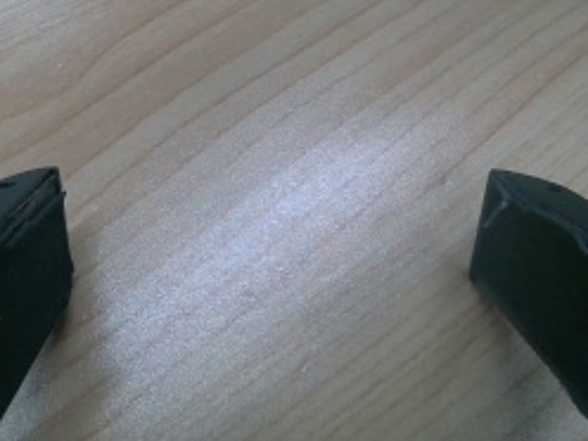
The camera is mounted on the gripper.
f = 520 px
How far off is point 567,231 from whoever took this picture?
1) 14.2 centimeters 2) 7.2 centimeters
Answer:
2) 7.2 centimeters
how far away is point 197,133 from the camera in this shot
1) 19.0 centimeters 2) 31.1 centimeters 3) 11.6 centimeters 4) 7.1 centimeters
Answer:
3) 11.6 centimeters
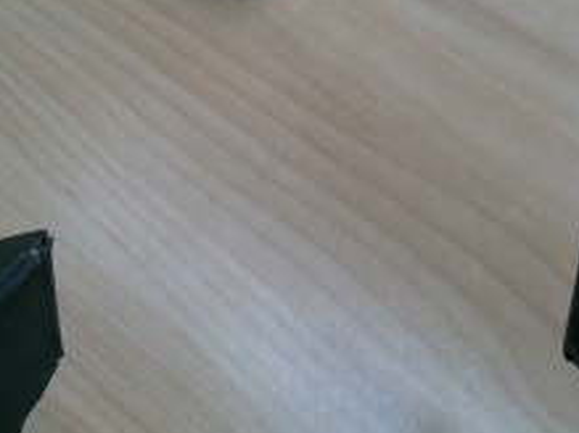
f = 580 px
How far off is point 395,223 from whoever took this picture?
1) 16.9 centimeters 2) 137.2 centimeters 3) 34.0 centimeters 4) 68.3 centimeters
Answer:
1) 16.9 centimeters
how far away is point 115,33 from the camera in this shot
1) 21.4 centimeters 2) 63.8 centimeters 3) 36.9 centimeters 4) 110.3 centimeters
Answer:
1) 21.4 centimeters
